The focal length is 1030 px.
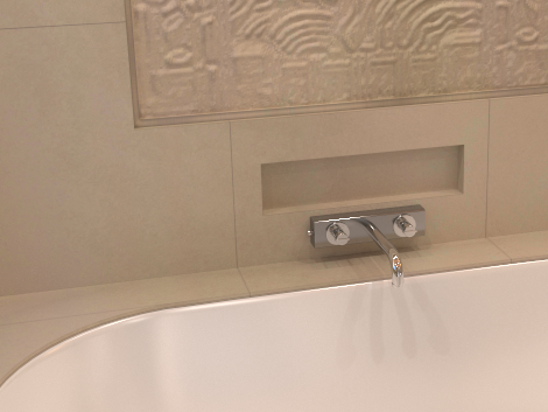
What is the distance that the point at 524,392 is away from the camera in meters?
2.45

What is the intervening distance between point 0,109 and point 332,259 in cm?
84

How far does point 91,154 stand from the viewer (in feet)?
7.62

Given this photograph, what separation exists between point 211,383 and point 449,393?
557 millimetres

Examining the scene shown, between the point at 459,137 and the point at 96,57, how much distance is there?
0.88 m

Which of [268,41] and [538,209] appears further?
[538,209]

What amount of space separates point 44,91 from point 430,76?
0.89 metres

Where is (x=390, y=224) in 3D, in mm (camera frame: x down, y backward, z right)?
(45, -2488, 281)

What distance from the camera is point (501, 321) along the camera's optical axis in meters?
2.45

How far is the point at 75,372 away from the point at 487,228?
1.07 metres

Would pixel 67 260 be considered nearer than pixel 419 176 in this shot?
Yes

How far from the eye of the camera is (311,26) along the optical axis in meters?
2.36

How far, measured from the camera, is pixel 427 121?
2.47 metres

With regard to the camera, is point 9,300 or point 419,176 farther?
point 419,176

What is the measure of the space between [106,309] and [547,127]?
115 cm

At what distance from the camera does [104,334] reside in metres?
2.25

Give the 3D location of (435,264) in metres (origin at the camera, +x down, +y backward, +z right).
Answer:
(0.14, -2.45, 0.39)

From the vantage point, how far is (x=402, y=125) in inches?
96.7

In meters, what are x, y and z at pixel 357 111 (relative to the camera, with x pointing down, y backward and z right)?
(-0.22, -2.42, 0.20)

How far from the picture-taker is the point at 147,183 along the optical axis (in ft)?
7.79

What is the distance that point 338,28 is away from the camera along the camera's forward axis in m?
2.38
